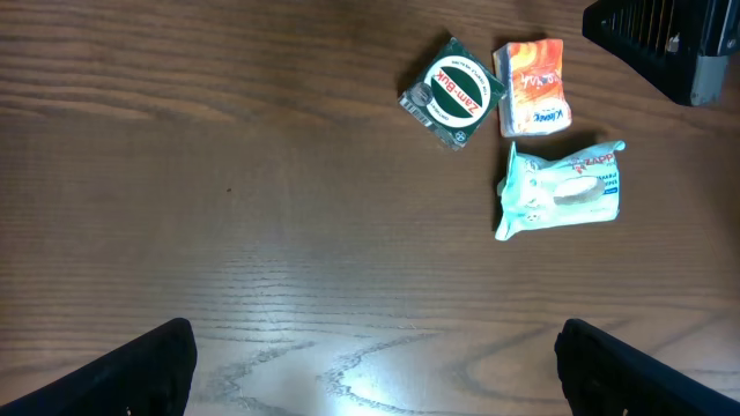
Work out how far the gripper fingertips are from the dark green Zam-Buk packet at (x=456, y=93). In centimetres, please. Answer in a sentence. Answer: The straight-line distance between the gripper tips and the dark green Zam-Buk packet at (x=456, y=93) is 24.7 cm.
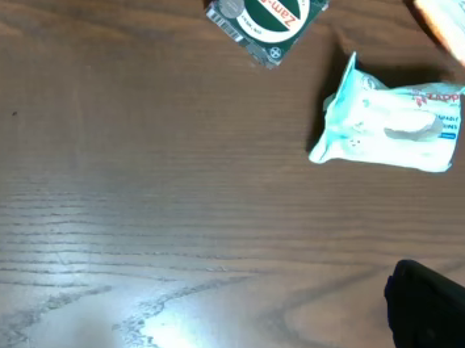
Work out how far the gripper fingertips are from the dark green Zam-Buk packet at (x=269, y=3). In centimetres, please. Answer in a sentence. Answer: The straight-line distance between the gripper tips and the dark green Zam-Buk packet at (x=269, y=3) is 24.6 cm.
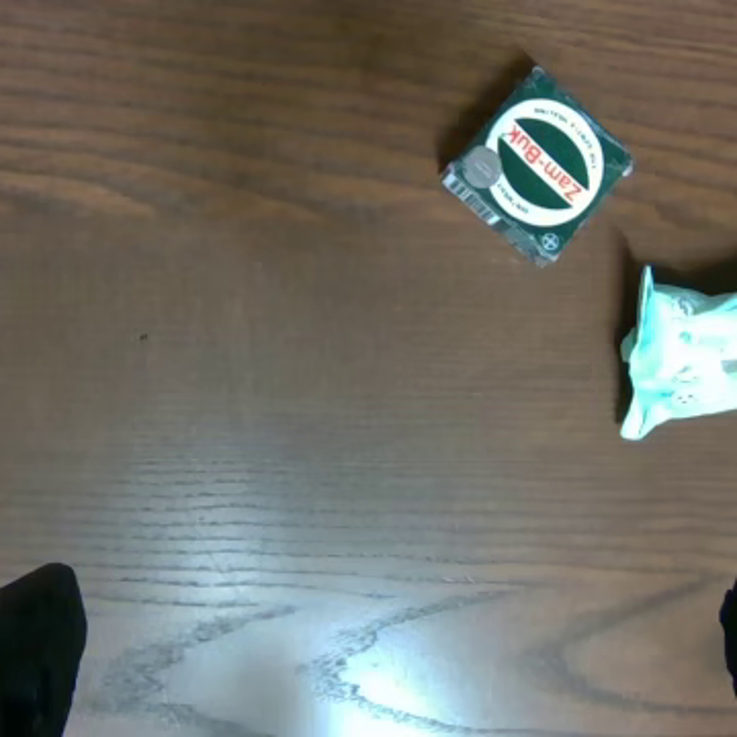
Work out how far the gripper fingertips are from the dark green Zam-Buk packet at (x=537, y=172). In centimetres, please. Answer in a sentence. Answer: The straight-line distance between the gripper tips and the dark green Zam-Buk packet at (x=537, y=172) is 24.4 cm.
